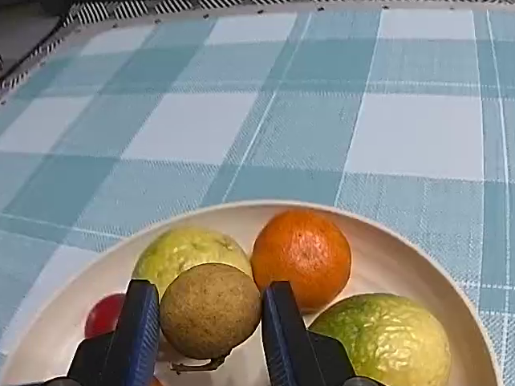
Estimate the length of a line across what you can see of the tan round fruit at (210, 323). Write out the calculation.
Real size: about 2.4 cm
Edges: (210, 262), (210, 359)
Apparent size = 359 - 262 = 97 px
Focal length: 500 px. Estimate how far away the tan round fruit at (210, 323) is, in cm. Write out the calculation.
Distance from the camera = focal length * real size / apparent size = 500 * 2.4 / 97 = 12.4 cm
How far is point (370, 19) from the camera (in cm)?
37.1
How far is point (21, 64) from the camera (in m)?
1.783
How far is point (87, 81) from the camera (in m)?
0.438
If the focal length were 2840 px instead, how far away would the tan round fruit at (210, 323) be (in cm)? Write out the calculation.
Distance from the camera = focal length * real size / apparent size = 2840 * 2.4 / 97 = 70.3 cm
